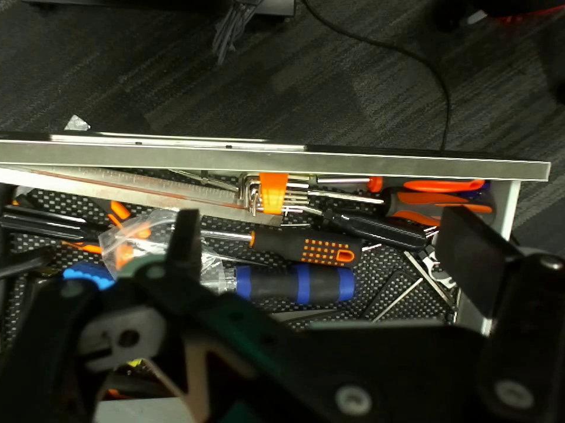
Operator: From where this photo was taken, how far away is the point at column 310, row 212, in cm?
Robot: Around 41.0 cm.
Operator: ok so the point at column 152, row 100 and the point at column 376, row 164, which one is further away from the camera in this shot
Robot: The point at column 152, row 100.
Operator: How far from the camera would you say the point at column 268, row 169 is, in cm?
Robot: Around 34.8 cm.
